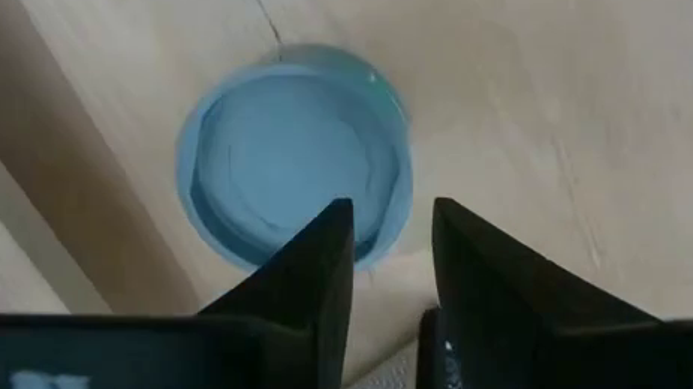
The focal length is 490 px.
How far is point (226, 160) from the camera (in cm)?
14.3
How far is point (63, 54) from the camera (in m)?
0.162
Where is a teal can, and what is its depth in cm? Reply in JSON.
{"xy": [295, 168], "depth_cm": 14.4}
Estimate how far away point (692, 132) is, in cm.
14.3
